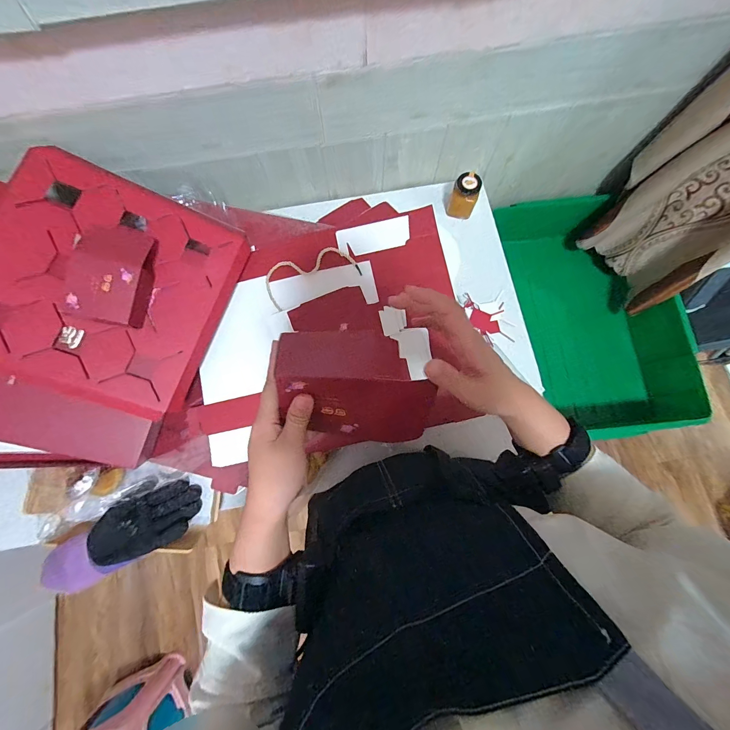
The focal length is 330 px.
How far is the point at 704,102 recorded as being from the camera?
1.918 ft

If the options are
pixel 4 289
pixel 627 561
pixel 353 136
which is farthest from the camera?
pixel 353 136

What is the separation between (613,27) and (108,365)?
903 millimetres

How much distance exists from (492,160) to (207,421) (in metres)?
0.771

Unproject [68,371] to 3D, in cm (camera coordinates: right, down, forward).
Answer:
(-43.2, 0.9, 47.5)

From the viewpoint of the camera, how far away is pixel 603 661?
0.516 ft

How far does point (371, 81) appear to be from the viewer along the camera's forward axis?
1.631 ft

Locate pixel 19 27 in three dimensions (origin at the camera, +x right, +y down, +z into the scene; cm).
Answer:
(-37.2, -36.3, 35.1)

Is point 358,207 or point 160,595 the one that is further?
point 160,595

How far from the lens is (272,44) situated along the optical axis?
1.455 ft

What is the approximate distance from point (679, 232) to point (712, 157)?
155 millimetres

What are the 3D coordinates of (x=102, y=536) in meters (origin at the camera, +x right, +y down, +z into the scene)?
(-0.419, 0.273, 0.520)

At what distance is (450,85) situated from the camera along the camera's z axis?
0.528 metres

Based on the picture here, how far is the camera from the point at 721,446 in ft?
4.019

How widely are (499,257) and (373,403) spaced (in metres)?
0.522

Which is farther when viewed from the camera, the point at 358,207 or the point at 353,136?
the point at 358,207

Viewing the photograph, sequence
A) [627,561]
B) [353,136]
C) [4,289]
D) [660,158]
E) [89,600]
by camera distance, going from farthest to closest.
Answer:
[89,600] → [660,158] → [353,136] → [4,289] → [627,561]

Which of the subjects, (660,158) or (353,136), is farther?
(660,158)

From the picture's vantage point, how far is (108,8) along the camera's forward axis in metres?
0.365

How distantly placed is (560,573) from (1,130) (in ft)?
2.847

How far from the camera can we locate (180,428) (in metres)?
0.565

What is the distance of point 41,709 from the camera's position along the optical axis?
102.6cm

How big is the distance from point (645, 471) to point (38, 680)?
7.095 feet
